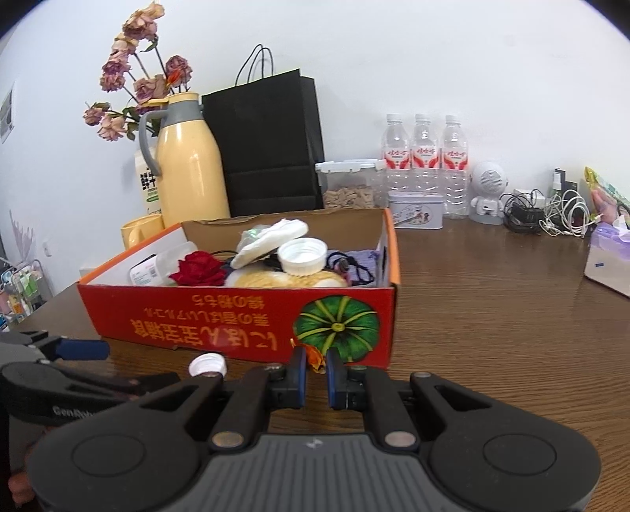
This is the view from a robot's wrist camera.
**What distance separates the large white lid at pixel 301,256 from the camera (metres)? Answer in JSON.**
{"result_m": 0.237}

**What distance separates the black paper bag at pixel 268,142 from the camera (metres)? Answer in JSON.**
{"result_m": 0.534}

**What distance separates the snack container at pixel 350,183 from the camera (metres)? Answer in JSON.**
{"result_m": 0.508}

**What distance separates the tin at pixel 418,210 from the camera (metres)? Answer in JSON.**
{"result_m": 0.499}

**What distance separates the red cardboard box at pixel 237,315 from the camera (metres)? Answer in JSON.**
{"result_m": 0.205}

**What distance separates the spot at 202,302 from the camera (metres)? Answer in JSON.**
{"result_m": 0.206}

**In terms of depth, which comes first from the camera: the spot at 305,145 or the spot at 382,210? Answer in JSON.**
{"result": "spot at 382,210"}

